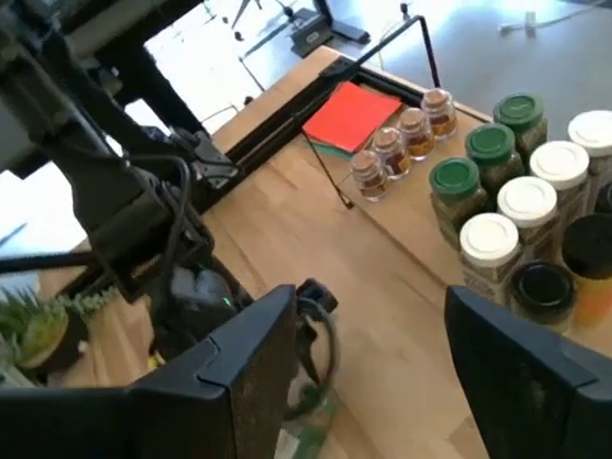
- In the picture, is moving to the green lid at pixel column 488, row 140 from the centre a move towards or away from the right edge?
Options: away from | towards
- towards
- To spot the taller green-lidded jar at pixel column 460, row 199 near the end of an edge-to-edge sweep of the photo, should the sweep begin at the left or right edge?
Options: left | right
- left
- If we cropped this photo down to only its right half, would the taller green-lidded jar still be in it?
Options: yes | no
- yes
- If someone wants the gripper to touch the green lid, which way, left or right, should they move it in the camera's view?
Options: right | left
- right
